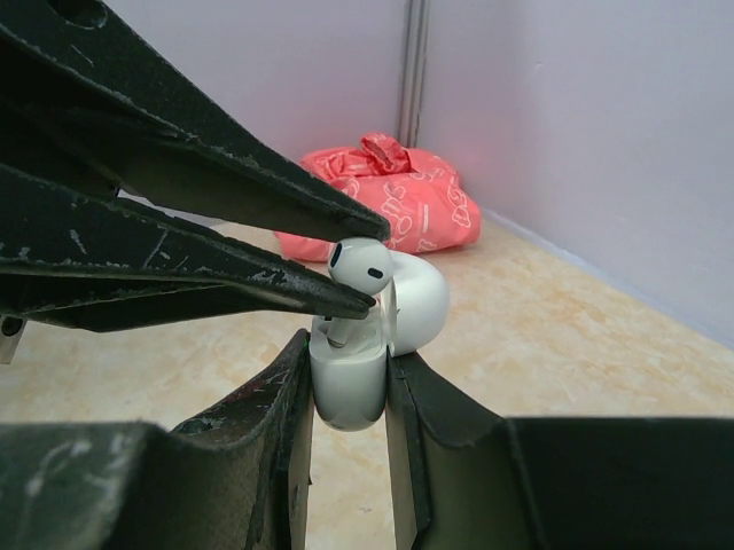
* **the spot at (609, 159) camera distance (cm):** 60
* **the spot at (521, 228) camera distance (cm):** 75
* **the spot at (626, 226) camera distance (cm):** 61
* **the spot at (367, 488) camera distance (cm):** 35
* **the spot at (83, 28) camera distance (cm):** 7
